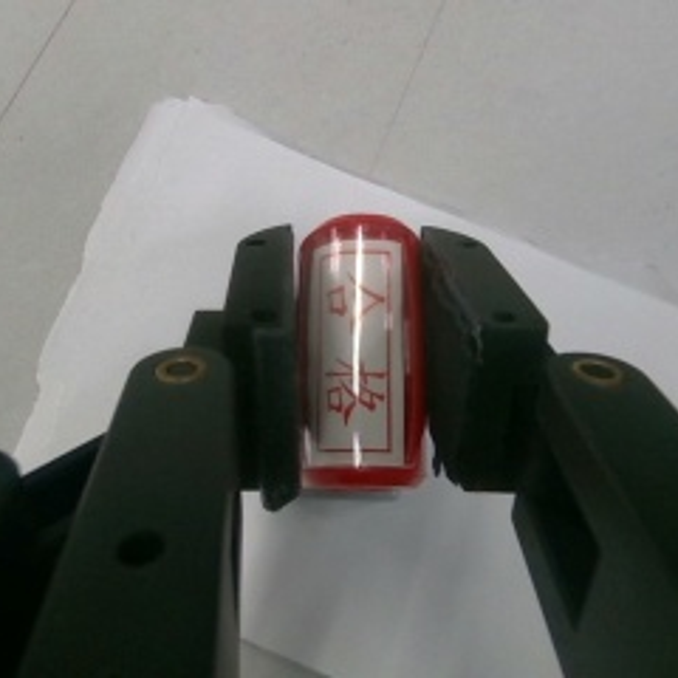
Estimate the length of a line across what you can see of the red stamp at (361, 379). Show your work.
Real size ~ 4.7 cm
Edge pixels: (361, 216), (361, 490)
Size in pixels = 490 - 216 = 274 px
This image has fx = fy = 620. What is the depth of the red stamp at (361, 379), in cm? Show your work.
Depth = focal length * real size / size in pixels = 620 * 4.7 / 274 = 10.6 cm
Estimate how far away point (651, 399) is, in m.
0.074
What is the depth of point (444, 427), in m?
0.096
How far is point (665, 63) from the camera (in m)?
0.170
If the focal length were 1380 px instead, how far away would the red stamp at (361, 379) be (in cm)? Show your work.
Depth = focal length * real size / size in pixels = 1380 * 4.7 / 274 = 23.7 cm
